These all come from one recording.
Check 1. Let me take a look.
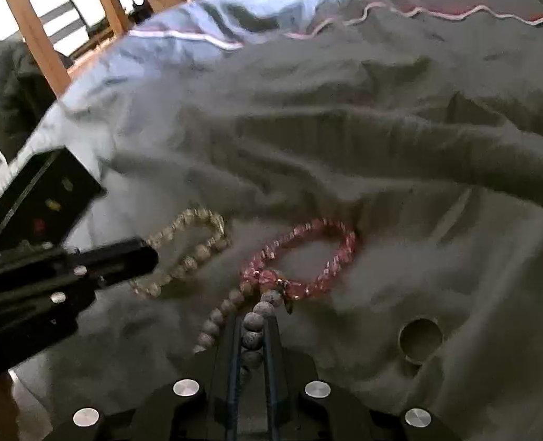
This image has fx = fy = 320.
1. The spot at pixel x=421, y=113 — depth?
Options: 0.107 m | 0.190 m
0.190 m
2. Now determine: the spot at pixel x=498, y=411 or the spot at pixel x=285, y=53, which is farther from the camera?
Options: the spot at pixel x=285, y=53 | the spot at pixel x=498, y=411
the spot at pixel x=285, y=53
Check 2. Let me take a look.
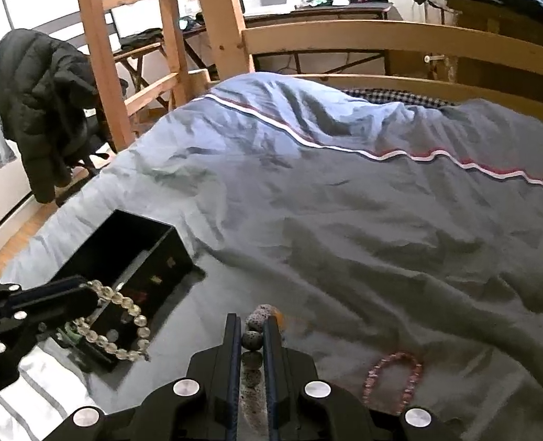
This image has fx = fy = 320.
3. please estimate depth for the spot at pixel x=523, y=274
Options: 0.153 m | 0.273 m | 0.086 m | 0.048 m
0.273 m
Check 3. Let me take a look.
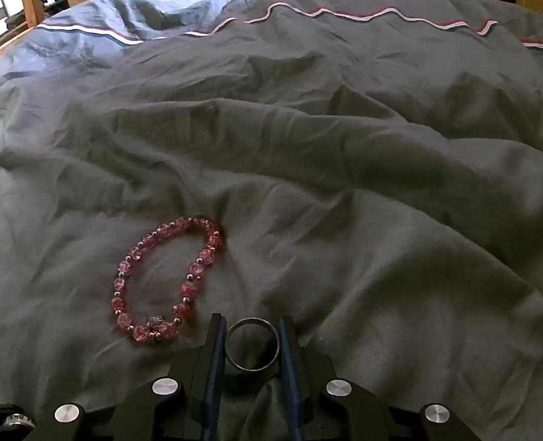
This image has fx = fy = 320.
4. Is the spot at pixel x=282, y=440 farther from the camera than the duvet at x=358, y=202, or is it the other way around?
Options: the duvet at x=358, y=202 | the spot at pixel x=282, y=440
the duvet at x=358, y=202
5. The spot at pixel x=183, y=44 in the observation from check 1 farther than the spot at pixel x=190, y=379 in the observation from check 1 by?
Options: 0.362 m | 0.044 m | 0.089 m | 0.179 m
0.362 m
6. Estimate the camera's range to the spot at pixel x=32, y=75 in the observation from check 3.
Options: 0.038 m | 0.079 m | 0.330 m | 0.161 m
0.330 m
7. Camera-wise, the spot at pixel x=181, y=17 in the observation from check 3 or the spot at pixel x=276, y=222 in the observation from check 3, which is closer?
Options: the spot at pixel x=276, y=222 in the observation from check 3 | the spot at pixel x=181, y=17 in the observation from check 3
the spot at pixel x=276, y=222 in the observation from check 3
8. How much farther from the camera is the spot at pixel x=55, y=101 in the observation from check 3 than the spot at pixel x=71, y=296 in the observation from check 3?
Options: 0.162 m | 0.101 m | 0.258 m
0.162 m
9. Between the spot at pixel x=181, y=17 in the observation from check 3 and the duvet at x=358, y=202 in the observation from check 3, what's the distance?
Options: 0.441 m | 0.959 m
0.441 m
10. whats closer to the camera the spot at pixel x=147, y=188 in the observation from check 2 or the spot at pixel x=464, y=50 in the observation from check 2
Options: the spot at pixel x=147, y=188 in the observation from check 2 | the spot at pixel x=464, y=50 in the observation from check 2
the spot at pixel x=147, y=188 in the observation from check 2
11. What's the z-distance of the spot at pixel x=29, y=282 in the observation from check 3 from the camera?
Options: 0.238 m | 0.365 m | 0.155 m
0.155 m
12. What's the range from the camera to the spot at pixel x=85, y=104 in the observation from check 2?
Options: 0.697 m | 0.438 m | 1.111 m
1.111 m
